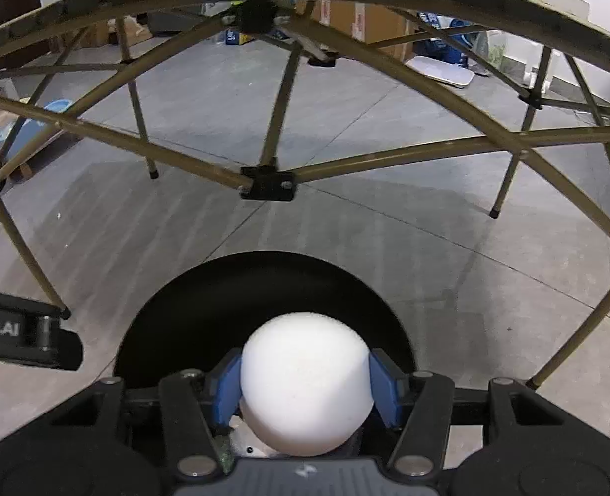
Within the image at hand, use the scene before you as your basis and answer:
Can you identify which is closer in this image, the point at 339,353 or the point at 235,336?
the point at 339,353

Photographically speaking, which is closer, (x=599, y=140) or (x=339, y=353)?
(x=339, y=353)

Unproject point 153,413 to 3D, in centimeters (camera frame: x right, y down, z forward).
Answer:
(-4.0, 4.3, 8.5)

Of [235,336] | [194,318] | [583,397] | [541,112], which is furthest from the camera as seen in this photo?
[541,112]

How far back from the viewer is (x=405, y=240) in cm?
72.1

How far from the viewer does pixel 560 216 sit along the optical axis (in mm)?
801

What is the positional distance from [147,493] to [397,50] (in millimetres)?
1775

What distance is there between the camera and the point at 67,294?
61.4cm

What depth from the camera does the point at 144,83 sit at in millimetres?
1404

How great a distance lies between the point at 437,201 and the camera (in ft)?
2.668

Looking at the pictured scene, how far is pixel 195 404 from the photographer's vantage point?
77 mm

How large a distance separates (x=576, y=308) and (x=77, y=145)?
57.57 inches

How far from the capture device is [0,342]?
0.078 meters

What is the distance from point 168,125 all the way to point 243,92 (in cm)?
32.9

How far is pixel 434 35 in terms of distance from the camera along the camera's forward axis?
51.8 centimetres

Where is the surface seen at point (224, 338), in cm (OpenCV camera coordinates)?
(-8.4, 9.3, 36.9)

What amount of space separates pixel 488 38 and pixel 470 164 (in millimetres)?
1015

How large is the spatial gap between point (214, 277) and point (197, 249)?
409 mm

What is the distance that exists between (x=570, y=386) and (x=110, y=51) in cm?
279.4

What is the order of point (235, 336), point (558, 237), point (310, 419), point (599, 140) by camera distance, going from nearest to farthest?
point (310, 419) < point (599, 140) < point (235, 336) < point (558, 237)

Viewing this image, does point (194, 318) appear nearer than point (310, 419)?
No

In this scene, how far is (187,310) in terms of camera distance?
1.022 ft

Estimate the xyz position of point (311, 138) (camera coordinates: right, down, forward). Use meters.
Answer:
(0.018, -0.305, 1.000)
